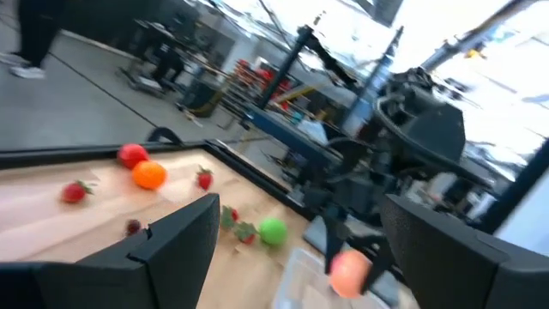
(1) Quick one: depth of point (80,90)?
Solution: Point (80,90) sits about 279.6 cm away.
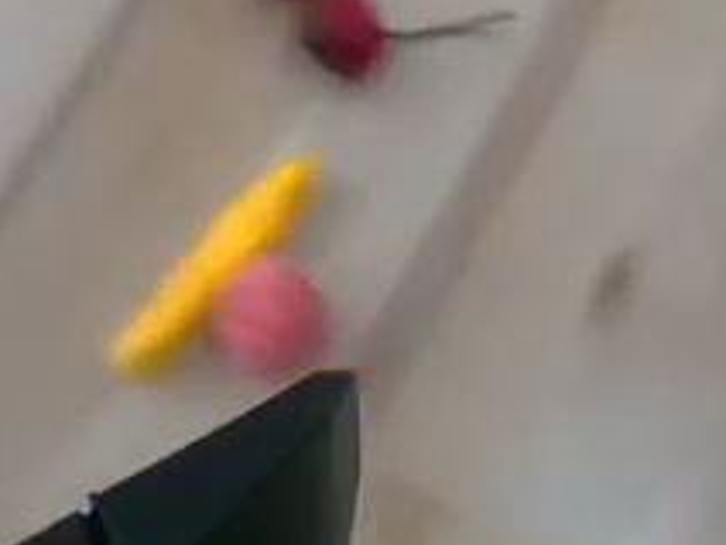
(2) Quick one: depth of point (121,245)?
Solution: Point (121,245) sits about 27.9 cm away.
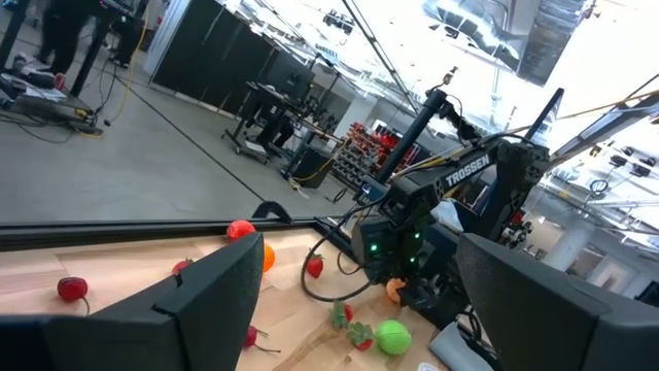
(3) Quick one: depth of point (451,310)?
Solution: Point (451,310) sits about 70.4 cm away.
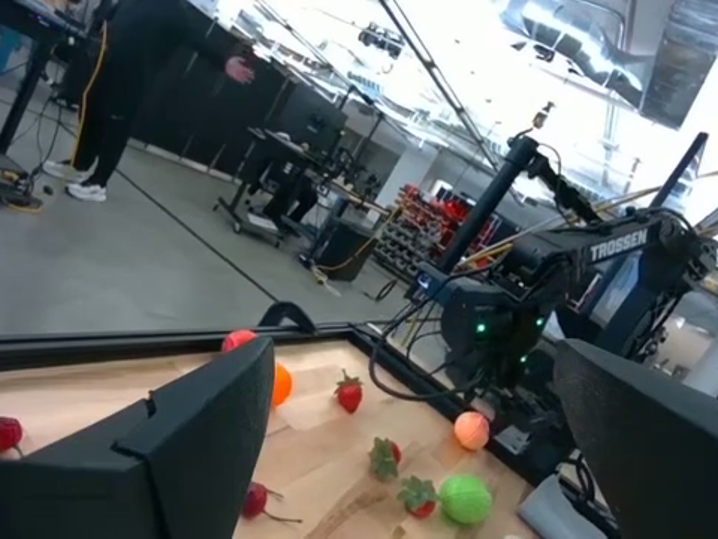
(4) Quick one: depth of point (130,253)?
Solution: Point (130,253) sits about 274.7 cm away.
